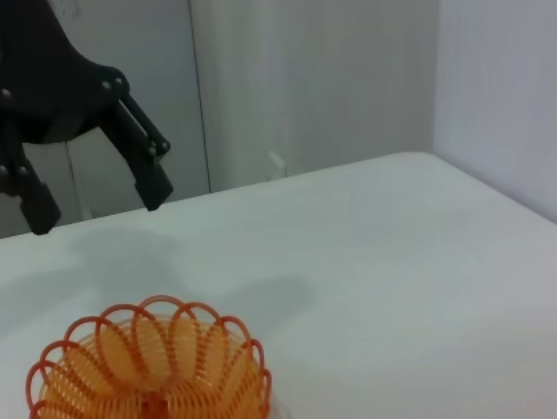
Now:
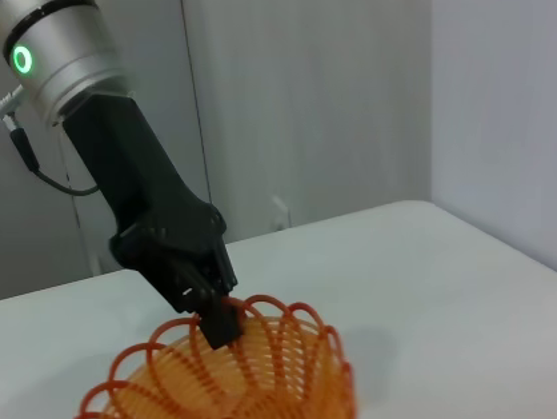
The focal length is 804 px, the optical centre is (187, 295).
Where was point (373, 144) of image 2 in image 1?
[373, 97]
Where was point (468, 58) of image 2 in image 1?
[473, 5]
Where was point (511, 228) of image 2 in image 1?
[508, 180]
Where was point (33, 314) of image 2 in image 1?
[28, 253]
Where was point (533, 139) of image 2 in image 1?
[535, 89]
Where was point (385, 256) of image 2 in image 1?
[382, 205]
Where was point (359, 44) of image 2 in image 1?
out of view
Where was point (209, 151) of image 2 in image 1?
[206, 103]
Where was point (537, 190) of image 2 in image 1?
[536, 141]
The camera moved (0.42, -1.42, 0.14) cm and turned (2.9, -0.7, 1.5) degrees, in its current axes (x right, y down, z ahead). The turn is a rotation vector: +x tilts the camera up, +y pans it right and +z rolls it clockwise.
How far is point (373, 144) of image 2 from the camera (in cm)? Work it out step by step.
Match in image 1: (373, 97)
Lens distortion: small
Corrected for the turn = (373, 97) rotated by (-2.9, 0.7, -1.5) degrees = (377, 134)
Parallax in y = 134 − 144 = -10 px
Pixels from centre = 134 − 295 = -161 px
Depth = (focal length × move down − pixels from centre × move ahead) / parallax = (804 × (-1.42) − (-161) × 0.14) / (-10) = (-1141.68 − (-22.54)) / (-10) = -1119.14 / (-10) = 111.9 cm
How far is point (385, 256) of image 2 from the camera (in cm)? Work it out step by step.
Match in image 1: (382, 205)
Lens distortion: small
Corrected for the turn = (382, 205) rotated by (-2.9, 0.7, -1.5) degrees = (390, 241)
Parallax in y = 241 − 256 = -15 px
Pixels from centre = 241 − 295 = -54 px
Depth = (focal length × move down − pixels from centre × move ahead) / parallax = (804 × (-1.42) − (-54) × 0.14) / (-15) = (-1141.68 − (-7.56)) / (-15) = -1134.12 / (-15) = 75.6 cm
